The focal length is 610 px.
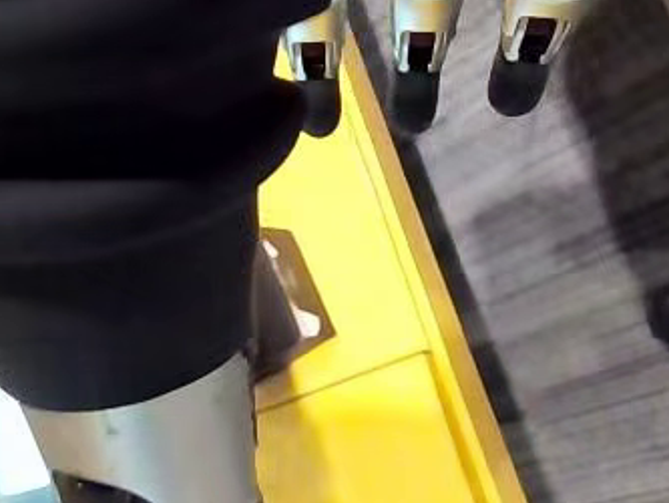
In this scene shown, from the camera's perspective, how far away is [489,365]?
65.4cm

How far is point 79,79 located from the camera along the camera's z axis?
0.170 ft

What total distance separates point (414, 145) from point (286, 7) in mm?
681

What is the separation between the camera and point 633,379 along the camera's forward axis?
0.578 metres

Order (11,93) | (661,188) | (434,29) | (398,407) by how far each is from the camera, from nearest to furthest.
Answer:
(11,93), (434,29), (398,407), (661,188)

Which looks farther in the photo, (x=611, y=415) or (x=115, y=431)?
(x=611, y=415)

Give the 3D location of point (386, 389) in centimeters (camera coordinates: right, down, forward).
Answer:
(4.0, 10.4, 45.9)

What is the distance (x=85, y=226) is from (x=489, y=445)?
440mm

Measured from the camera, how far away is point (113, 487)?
0.070 metres

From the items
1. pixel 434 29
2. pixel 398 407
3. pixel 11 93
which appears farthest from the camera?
pixel 398 407

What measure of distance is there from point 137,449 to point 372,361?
411mm

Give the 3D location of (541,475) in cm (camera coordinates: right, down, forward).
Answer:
(20.9, 22.6, 61.5)

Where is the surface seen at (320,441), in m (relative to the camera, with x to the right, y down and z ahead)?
(-0.011, 0.149, 0.475)

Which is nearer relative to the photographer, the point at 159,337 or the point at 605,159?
the point at 159,337

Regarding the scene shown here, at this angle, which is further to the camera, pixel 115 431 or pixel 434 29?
pixel 434 29

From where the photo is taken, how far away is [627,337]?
0.583m

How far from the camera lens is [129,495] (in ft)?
0.231

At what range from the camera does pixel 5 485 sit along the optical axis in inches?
35.70

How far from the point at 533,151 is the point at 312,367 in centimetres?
33.9

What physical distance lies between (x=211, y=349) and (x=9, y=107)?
3.4cm

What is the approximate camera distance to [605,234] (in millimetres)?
603

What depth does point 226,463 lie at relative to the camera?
7.7 cm

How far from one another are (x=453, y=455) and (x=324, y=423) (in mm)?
104
